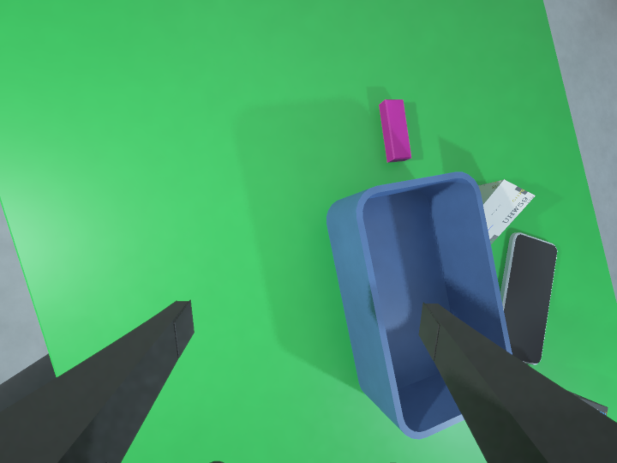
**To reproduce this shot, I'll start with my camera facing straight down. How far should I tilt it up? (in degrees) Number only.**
17

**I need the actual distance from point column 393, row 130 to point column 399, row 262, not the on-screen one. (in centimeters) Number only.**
13.9

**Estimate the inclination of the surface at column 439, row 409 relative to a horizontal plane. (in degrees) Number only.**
90

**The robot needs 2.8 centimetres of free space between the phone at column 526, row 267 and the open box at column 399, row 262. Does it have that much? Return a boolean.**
True

